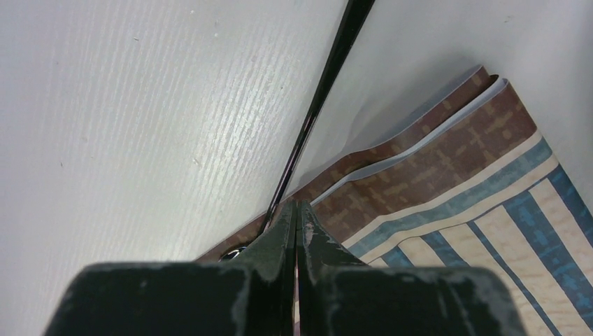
closer to camera: point (89, 123) or point (471, 133)?
point (471, 133)
Does point (515, 185) sit beyond the 9.7 cm mark from the camera? Yes or no?
Yes.
Can you measure the slender black utensil seen at (318, 105) to point (89, 123), in cm? Leave out the unit.
12.0
Tell me the distance from the viewpoint to the slender black utensil seen at (318, 105). Measure in cm. Leave out the unit.
14.4
I'm trying to figure out if point (270, 201) or point (187, 33) is closer to the camera. Which?
point (187, 33)
Compute the depth of point (257, 148) in camera coordinates. Measure in cm. Leave out the unit.
15.4
I want to know how far point (333, 103) is from the camera. Measure in cm. Leave out the unit.
14.4
